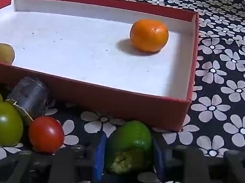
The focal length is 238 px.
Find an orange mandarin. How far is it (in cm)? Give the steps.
Pixel: (149, 35)
Opposite edges: (129, 36), (168, 36)
Size in pixels = 168 − 129 = 39 px
Physical size ≈ 4.5 cm
Depth = focal length × physical size / size in pixels = 238 × 4.5 / 39 = 27.5 cm
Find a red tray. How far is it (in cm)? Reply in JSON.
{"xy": [104, 97], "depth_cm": 17.9}
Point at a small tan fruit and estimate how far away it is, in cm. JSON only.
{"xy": [2, 53], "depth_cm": 22.9}
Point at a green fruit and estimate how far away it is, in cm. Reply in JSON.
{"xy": [130, 147], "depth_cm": 12.5}
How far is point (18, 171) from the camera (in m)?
0.071
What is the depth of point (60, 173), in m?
0.073
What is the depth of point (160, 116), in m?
0.177
